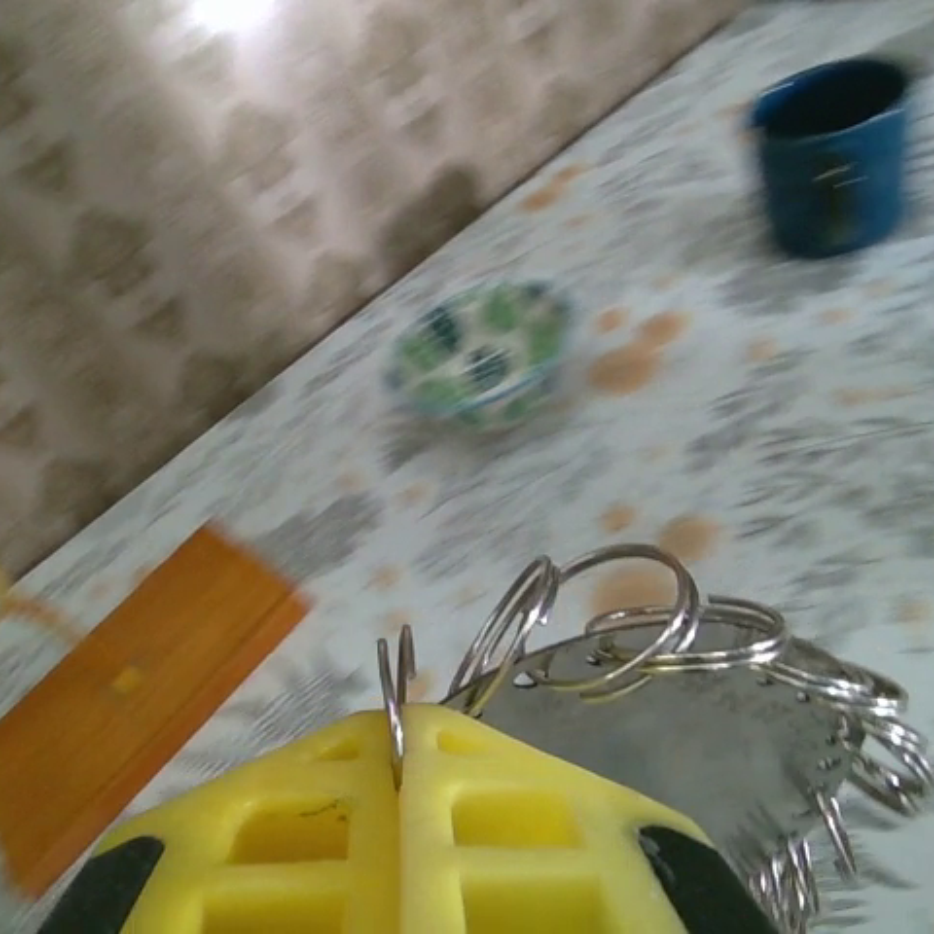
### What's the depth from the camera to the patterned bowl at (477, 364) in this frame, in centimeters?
It's about 52.2 centimeters away.

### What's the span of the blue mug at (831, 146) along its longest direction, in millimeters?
Roughly 115 millimeters.

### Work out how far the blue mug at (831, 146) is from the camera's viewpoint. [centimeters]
40.7 centimeters.

